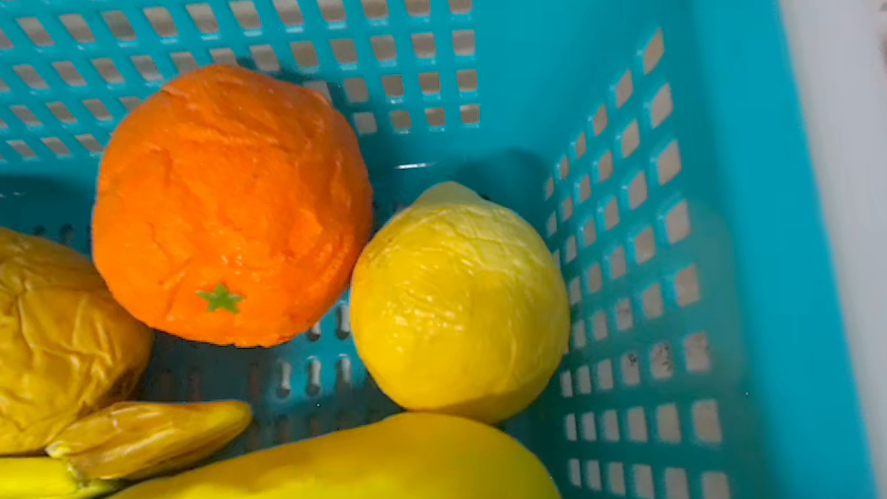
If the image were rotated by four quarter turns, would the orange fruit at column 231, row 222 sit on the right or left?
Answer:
Left.
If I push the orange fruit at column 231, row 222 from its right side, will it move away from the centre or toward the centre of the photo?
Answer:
Away from the centre.
